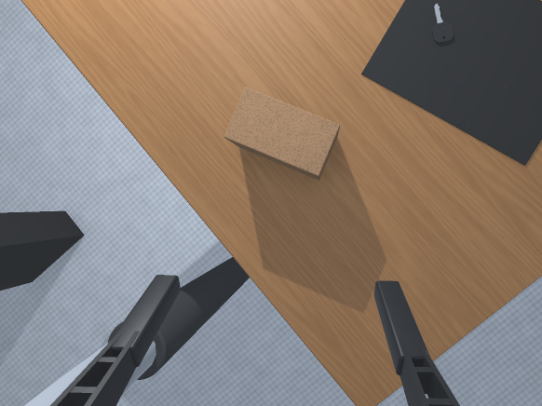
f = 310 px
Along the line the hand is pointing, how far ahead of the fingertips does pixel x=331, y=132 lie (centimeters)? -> About 28.3 cm.
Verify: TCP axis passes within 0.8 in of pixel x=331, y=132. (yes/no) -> No.
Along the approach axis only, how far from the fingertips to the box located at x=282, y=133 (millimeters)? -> About 286 mm.
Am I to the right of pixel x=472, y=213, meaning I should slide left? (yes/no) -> No.
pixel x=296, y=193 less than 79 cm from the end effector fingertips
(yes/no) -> Yes.
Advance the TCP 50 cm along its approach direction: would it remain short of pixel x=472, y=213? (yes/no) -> No.
